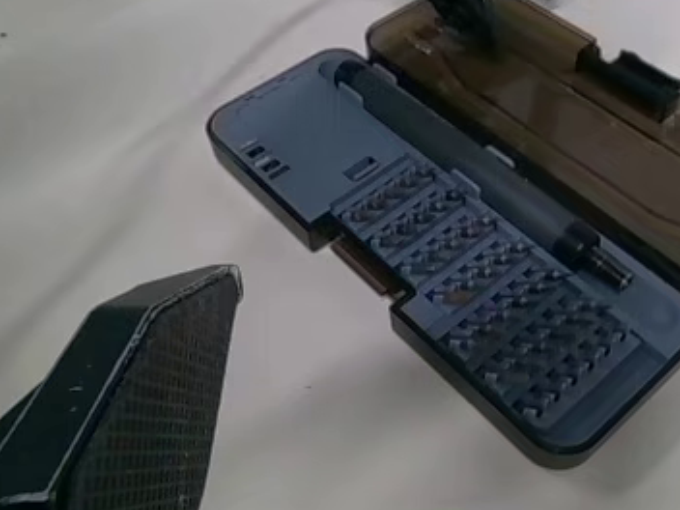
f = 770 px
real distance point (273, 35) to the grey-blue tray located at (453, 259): 6.6 in
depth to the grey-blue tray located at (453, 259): 10.5 in
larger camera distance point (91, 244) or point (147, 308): Point (91, 244)
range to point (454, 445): 9.2 in
